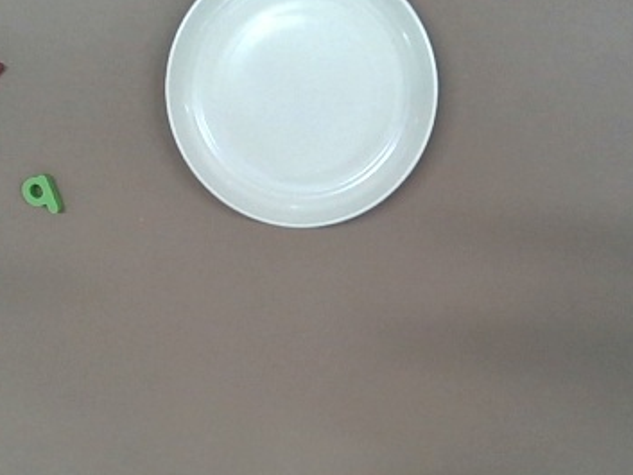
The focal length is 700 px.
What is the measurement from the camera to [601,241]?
55.7 centimetres

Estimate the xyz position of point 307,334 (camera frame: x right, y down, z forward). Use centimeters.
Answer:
(-0.8, 8.2, 58.7)

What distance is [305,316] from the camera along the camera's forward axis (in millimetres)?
582

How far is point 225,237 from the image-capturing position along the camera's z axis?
22.28 inches

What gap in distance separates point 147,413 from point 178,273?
13.7 centimetres

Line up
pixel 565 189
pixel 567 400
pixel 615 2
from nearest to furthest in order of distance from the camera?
pixel 615 2 < pixel 565 189 < pixel 567 400

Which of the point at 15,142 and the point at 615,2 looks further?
the point at 15,142

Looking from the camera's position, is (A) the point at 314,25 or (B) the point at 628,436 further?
(B) the point at 628,436

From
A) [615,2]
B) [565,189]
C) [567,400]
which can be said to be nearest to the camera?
[615,2]

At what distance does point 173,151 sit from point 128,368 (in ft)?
0.647

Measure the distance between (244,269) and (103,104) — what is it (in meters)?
0.173

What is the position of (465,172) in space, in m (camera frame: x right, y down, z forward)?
(0.115, -0.050, 0.545)

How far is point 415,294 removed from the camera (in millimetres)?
574

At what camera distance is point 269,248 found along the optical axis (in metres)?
0.567

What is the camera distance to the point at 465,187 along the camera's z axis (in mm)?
548

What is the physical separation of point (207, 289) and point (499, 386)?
0.261 metres

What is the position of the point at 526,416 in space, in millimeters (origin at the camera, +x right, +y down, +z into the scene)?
(181, 155, 600)

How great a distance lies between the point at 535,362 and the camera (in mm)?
587

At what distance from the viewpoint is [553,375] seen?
0.589 m

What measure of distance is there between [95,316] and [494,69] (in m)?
0.381

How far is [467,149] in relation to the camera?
1.773ft

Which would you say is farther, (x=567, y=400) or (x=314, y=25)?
(x=567, y=400)

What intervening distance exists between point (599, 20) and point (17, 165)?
0.462 metres
